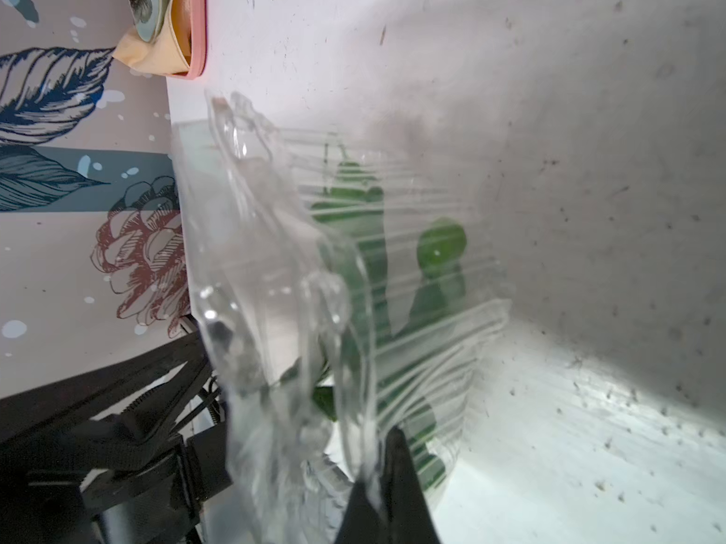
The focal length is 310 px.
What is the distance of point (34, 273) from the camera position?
18.91 inches

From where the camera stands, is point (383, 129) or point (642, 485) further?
point (383, 129)

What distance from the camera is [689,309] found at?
90 millimetres

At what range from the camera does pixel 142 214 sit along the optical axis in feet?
1.790

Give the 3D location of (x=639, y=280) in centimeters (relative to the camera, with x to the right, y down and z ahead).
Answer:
(9.3, 0.3, 9.8)

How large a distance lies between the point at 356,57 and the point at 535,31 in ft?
0.332

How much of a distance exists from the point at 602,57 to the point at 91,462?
23.7 cm

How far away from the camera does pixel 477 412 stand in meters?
0.154

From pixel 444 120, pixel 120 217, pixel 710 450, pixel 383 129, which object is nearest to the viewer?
pixel 710 450

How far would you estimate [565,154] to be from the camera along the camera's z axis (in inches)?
4.26

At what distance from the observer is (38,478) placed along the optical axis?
123 millimetres

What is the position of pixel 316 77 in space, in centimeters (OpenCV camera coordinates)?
(-2.9, -11.9, 20.6)

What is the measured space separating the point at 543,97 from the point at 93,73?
0.619m

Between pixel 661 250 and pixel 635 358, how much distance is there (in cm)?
3.6

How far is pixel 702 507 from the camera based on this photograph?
0.312 feet

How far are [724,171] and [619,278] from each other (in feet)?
0.125

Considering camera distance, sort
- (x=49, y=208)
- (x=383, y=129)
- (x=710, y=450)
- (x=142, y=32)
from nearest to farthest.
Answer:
(x=710, y=450) → (x=383, y=129) → (x=142, y=32) → (x=49, y=208)

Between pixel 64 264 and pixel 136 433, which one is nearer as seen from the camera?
pixel 136 433

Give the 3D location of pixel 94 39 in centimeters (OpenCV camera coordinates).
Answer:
(-38.1, -30.9, 47.0)

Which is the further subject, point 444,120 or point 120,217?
point 120,217

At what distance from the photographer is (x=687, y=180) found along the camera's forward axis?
86 mm

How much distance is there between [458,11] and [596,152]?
8.1 centimetres

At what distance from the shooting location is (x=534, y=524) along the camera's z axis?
0.460 feet
